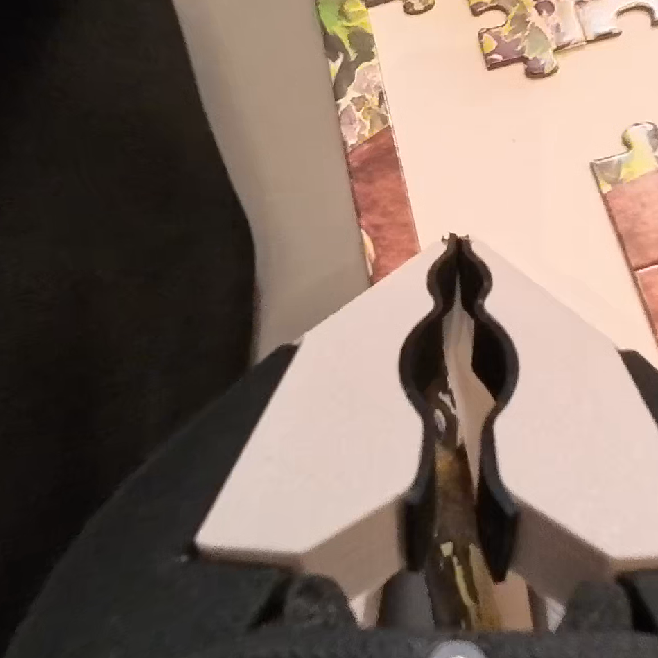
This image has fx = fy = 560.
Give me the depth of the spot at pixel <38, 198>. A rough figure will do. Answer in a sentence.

The depth of the spot at pixel <38, 198> is 6 inches.

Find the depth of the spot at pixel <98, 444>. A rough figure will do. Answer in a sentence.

In this image, the depth of the spot at pixel <98, 444> is roughly 6 inches.

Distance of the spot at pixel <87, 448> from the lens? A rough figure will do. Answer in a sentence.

The estimated depth of the spot at pixel <87, 448> from the camera is 6 inches.

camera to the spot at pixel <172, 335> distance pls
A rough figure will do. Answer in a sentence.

In camera coordinates, the spot at pixel <172, 335> has a depth of 6 inches.

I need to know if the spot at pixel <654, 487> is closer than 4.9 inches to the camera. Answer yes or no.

Yes.

